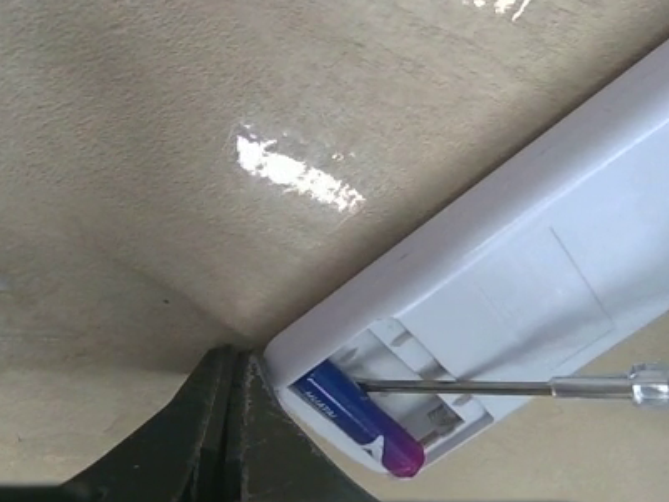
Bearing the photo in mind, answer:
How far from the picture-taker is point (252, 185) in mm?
126

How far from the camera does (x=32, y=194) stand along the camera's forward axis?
0.114 meters

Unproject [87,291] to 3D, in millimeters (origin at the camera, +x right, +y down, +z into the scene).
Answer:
(-50, 8, 128)

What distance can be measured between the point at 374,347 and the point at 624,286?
0.055 metres

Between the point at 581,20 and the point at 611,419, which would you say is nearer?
the point at 581,20

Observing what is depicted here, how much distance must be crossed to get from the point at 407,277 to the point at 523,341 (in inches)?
1.33

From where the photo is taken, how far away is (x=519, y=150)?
140 mm

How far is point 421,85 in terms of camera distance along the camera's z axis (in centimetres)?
12.5

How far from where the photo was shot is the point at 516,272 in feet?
0.448

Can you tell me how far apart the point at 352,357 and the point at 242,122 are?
5.8 cm

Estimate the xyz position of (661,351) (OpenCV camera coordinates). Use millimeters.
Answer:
(91, 28, 190)

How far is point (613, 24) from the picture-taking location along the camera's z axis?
0.130 m

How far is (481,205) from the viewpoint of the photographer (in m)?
0.134

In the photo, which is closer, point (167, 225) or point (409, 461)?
point (167, 225)

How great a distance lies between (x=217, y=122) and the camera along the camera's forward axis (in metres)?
0.117

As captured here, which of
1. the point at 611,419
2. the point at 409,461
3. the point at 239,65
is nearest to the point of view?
the point at 239,65

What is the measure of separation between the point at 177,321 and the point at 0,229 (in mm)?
41

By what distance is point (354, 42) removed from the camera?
11.7cm

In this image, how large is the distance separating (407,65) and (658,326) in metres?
0.110

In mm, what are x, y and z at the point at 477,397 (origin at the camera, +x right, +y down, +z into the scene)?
(34, 35, 158)

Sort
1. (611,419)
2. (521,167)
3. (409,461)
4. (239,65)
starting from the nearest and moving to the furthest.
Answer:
(239,65) → (521,167) → (409,461) → (611,419)

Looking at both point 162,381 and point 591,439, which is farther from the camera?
point 591,439
